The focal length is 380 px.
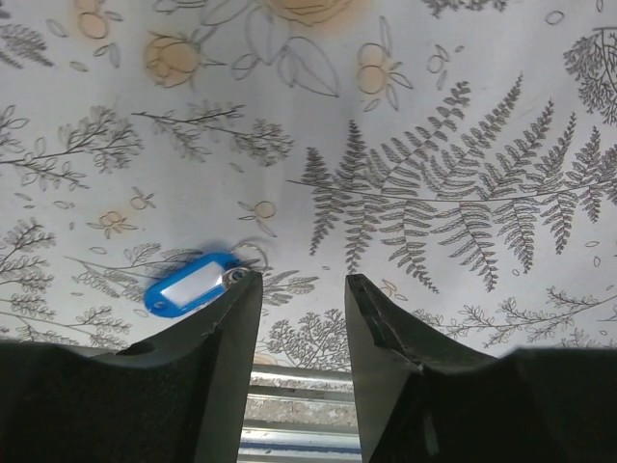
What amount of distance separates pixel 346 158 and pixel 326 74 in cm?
3.3

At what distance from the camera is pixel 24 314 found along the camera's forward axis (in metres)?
0.175

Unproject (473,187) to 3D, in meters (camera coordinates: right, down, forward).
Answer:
(0.072, -0.021, 0.164)

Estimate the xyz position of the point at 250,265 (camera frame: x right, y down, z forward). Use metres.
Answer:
(-0.028, 0.013, 0.173)

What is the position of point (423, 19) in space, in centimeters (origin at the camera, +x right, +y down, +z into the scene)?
(4.0, -7.7, 13.1)

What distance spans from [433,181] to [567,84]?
0.063m

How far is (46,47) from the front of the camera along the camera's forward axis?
0.411 feet

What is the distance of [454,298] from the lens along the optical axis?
0.193 m

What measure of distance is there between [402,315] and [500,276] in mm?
115

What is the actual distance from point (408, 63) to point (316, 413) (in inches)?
7.66

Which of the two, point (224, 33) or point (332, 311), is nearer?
point (224, 33)

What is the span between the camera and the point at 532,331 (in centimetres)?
20.9

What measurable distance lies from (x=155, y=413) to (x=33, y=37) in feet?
0.443

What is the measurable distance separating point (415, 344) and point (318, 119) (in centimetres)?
9.7

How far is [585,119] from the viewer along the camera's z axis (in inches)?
6.05

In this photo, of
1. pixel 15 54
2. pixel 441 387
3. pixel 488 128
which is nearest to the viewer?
pixel 441 387

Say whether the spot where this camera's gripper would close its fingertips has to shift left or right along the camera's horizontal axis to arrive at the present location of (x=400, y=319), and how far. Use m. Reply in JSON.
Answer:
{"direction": "right", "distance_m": 0.027}

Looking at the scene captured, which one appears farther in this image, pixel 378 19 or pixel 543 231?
pixel 543 231

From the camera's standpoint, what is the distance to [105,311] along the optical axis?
177mm

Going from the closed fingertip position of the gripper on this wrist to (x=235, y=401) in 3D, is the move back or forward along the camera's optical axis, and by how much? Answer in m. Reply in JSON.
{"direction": "back", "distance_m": 0.043}

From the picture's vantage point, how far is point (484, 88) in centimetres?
14.4

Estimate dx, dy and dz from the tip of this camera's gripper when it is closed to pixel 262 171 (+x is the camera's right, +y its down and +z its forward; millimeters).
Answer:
(-16, -45, 3)

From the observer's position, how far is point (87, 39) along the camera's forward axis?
125 millimetres

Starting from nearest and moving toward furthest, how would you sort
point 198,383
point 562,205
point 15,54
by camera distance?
point 198,383, point 15,54, point 562,205

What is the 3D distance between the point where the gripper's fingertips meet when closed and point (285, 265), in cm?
2.7

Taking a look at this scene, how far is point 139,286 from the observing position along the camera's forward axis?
17.3cm

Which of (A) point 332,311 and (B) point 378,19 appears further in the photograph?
(A) point 332,311
